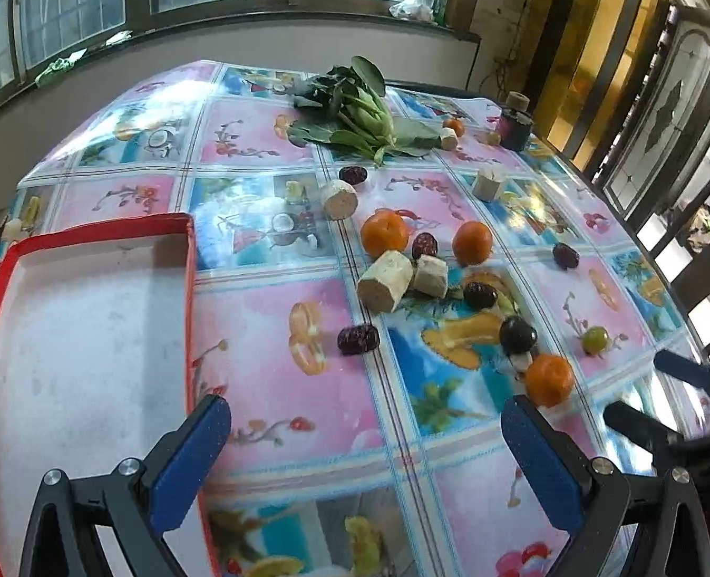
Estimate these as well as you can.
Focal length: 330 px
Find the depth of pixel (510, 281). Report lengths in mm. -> The depth is 248 mm.
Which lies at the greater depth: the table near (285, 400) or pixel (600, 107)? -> Probably pixel (600, 107).
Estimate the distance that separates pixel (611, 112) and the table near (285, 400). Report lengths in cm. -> It's about 172 cm.
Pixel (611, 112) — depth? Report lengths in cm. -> Pixel (611, 112) sits about 99 cm away.
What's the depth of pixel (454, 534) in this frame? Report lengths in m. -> Its depth is about 0.13 m.
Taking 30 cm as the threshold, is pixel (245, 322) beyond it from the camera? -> Nope.
